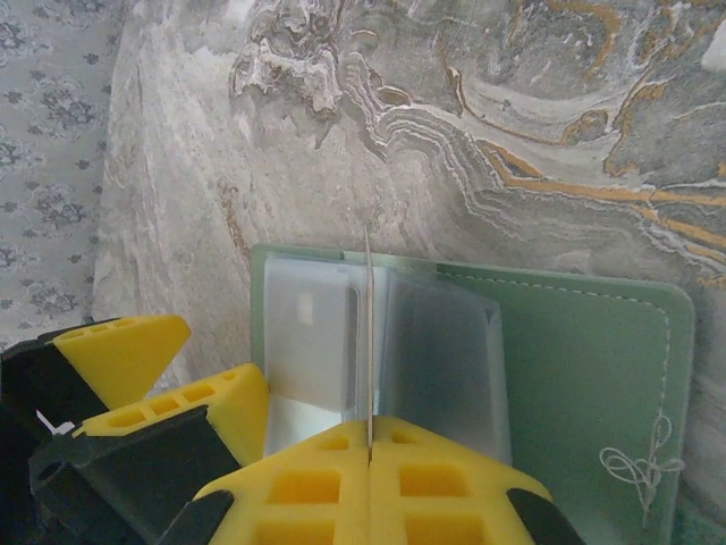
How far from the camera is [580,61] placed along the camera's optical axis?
0.098 metres

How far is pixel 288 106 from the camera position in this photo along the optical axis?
0.190 meters

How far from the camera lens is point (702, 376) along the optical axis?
80 millimetres

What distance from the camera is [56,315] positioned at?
0.550 metres

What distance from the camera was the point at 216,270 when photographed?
0.247 metres

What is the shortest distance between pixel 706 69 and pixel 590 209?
31mm

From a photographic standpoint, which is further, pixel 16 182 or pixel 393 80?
pixel 16 182

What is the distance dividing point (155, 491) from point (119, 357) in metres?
0.123

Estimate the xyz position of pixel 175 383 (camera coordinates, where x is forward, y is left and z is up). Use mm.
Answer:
(295, 127, -74)

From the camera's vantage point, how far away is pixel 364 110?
0.152 meters

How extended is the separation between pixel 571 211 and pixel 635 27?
0.039m

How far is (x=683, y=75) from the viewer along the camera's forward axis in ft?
0.273

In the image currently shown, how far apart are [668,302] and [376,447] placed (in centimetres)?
6.2

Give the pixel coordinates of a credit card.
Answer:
(370,330)

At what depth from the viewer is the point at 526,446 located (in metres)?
0.106

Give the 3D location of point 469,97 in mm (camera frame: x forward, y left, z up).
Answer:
(120, -28, 48)

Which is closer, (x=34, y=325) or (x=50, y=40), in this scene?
(x=50, y=40)

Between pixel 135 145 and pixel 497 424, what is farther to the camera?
pixel 135 145
